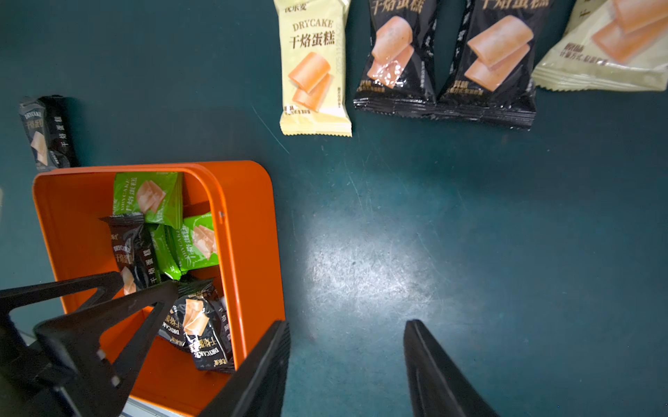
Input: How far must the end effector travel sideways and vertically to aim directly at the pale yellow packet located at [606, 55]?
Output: I'd say 0.132m to the right and 0.099m up.
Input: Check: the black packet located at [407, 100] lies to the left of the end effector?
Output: nope
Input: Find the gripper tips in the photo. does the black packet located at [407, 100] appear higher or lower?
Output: The black packet located at [407, 100] is higher in the photo.
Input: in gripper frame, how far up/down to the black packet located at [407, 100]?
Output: Shift 0.078m up.
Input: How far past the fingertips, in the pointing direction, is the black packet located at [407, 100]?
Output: It's 0.092m.
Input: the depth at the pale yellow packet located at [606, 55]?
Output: Its depth is about 0.115m.
